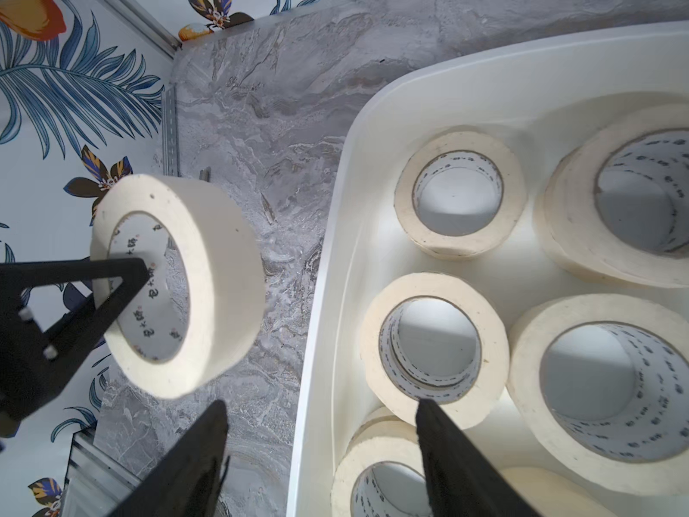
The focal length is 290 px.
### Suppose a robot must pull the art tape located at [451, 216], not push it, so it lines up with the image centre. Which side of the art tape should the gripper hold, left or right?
left

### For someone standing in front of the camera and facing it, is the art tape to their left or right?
left

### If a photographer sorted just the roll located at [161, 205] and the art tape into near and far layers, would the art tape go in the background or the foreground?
the background

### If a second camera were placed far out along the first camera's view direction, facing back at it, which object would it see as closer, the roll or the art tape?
the art tape

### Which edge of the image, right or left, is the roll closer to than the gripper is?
left

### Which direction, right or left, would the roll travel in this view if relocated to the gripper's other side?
right

